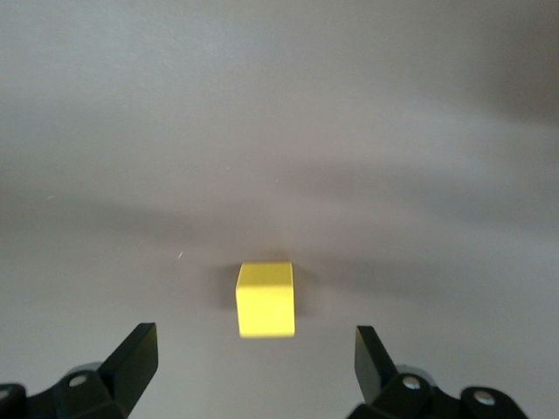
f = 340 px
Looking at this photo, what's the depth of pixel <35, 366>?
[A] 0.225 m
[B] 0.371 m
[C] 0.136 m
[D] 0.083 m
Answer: B
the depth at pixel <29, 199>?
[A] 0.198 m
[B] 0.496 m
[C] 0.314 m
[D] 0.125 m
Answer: C
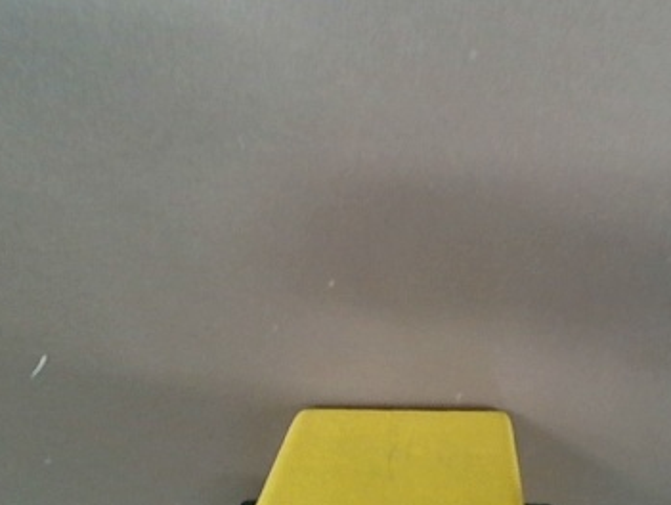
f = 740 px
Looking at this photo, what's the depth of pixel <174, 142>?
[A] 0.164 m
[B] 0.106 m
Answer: A
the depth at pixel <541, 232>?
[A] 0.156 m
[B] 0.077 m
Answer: A
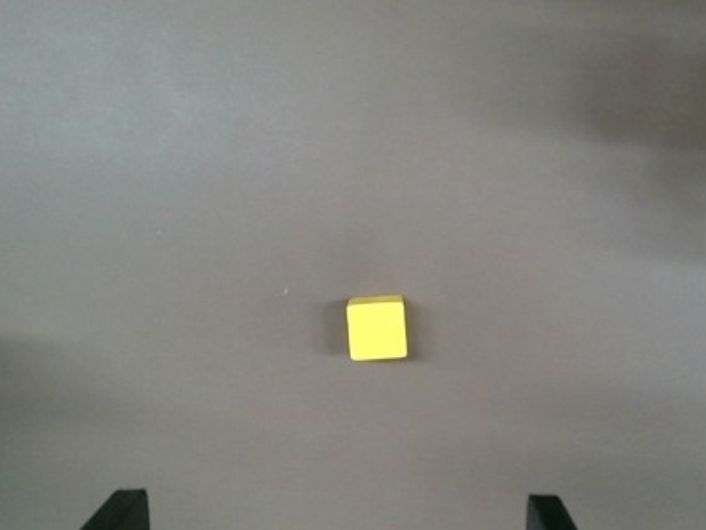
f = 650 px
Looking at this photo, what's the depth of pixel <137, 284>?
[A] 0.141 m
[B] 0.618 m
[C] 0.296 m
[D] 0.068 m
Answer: B
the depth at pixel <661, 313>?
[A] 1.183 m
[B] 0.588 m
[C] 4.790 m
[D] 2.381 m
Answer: B
